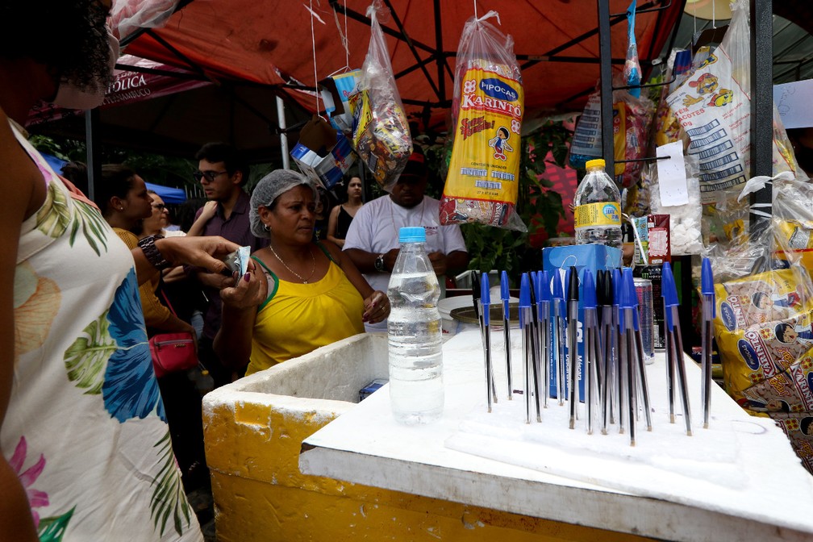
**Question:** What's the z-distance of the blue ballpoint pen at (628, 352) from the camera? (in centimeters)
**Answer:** 45.5

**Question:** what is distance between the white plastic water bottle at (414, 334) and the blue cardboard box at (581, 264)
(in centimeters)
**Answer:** 21.1

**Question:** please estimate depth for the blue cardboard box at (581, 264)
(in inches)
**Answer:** 24.3

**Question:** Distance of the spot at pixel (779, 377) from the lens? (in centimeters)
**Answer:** 76.3

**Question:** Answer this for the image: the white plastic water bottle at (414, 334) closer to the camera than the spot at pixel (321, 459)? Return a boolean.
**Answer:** false

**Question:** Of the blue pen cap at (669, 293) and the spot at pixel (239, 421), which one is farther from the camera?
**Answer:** spot at pixel (239, 421)

